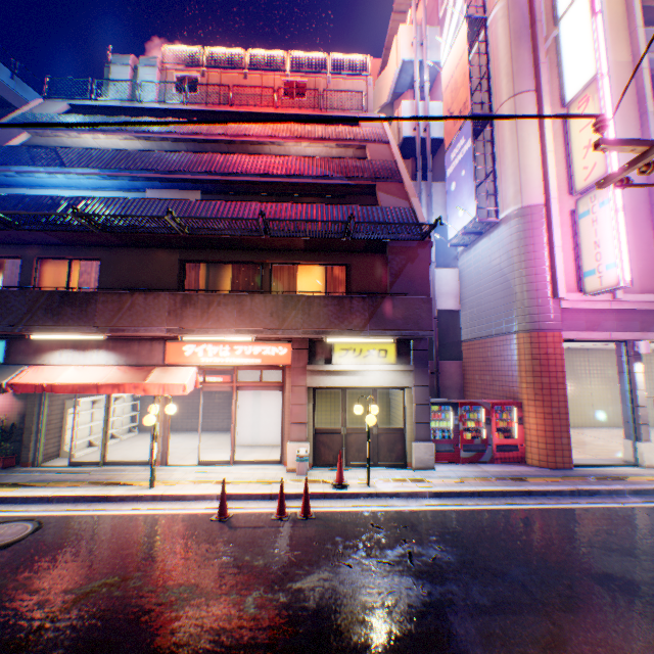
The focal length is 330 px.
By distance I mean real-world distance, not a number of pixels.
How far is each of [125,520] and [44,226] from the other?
8.47m

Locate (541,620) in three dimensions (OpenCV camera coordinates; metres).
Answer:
(2.93, 4.02, 4.48)

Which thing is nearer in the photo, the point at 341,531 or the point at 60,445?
the point at 341,531

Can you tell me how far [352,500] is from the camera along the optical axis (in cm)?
847

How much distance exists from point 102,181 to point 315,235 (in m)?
9.28

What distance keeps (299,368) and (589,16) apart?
1506 centimetres

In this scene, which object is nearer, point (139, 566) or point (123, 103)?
point (139, 566)

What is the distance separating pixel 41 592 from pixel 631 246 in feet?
59.0

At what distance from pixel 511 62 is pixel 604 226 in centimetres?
764

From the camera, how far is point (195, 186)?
13.2 m

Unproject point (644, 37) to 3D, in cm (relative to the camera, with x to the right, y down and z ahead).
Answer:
(1221, -1115, 1259)

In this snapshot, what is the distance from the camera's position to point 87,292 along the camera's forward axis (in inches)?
380

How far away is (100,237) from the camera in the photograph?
1045 centimetres

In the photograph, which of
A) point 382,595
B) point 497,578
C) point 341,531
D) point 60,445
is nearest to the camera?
point 382,595

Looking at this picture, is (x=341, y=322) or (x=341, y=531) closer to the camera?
(x=341, y=531)

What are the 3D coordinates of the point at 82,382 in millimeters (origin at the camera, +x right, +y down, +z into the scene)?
(-7210, 1641, 9633)

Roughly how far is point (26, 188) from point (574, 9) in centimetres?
2152

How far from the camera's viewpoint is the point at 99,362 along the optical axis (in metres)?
10.5

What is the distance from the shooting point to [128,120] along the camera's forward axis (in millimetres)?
15680

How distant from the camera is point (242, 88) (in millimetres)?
17562

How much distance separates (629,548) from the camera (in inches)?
248

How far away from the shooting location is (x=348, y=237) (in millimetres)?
10406

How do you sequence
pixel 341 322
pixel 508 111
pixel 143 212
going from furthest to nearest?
pixel 508 111
pixel 143 212
pixel 341 322
